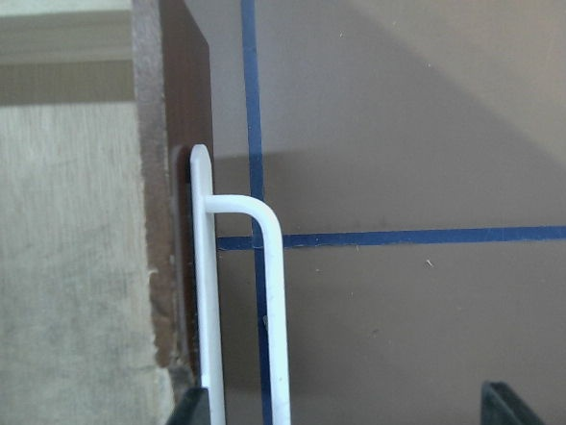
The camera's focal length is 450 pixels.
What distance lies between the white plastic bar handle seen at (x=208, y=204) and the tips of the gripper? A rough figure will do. about 0.09m
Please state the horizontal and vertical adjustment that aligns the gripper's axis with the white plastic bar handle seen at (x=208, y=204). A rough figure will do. left: 0.05m / up: 0.07m
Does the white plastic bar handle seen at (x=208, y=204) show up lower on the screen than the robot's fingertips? no
